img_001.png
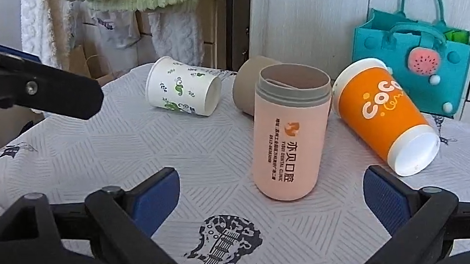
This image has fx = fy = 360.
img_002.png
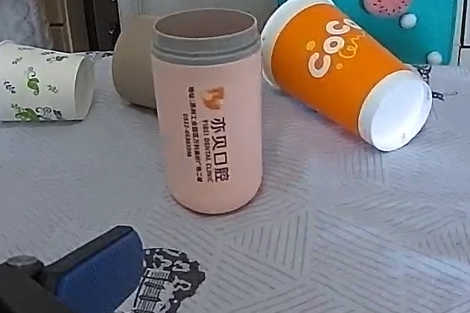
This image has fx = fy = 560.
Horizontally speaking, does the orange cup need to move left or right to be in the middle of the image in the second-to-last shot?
left
